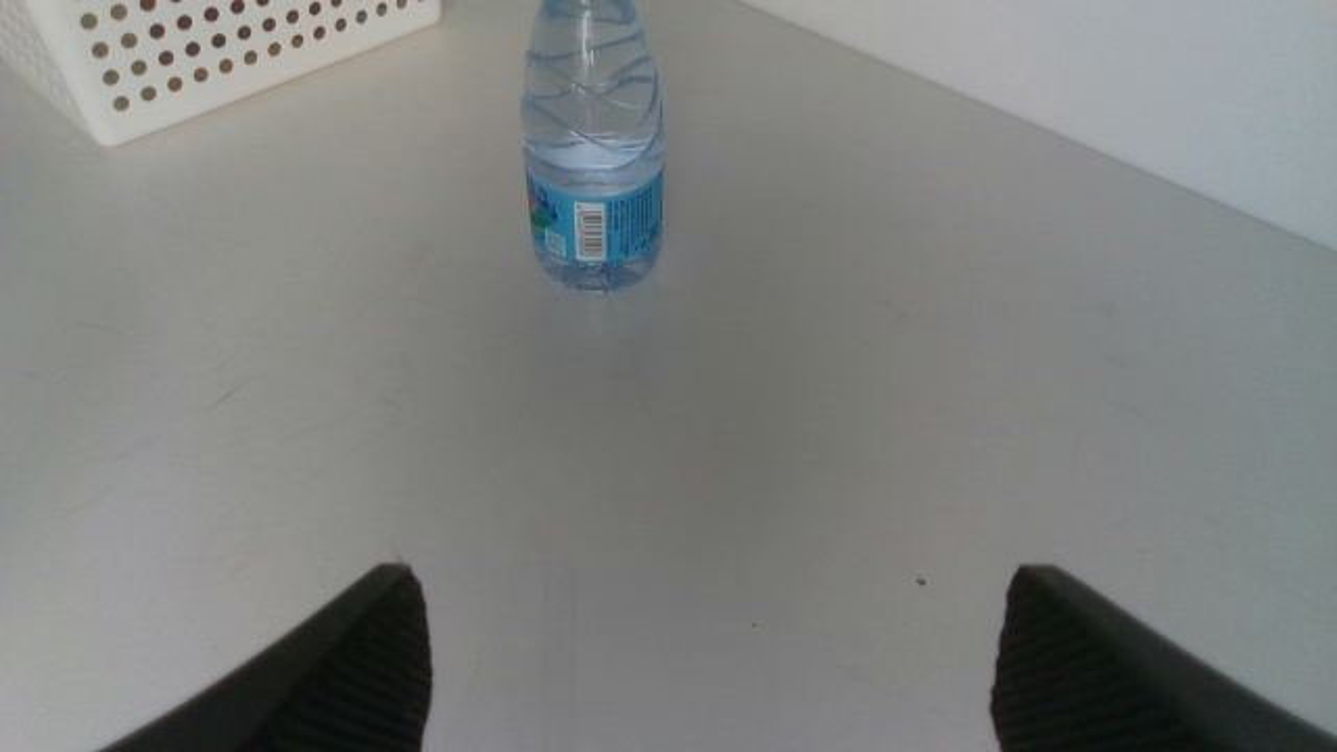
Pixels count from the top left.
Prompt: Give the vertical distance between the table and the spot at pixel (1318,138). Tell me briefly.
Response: Relative to the table, the height of the spot at pixel (1318,138) is 0.051 m.

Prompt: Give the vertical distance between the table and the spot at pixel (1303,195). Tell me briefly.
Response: Relative to the table, the height of the spot at pixel (1303,195) is 0.019 m.

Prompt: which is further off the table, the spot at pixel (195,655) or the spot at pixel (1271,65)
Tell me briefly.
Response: The one that's higher is the spot at pixel (1271,65).

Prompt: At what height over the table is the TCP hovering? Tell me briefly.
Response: The tool tip's height over the table is 0.199 m.

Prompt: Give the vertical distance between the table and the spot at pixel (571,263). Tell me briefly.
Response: Measured up from the table, the spot at pixel (571,263) is at 0.020 m.

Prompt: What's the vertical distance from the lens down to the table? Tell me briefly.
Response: The lens's height over the table is 0.307 m.

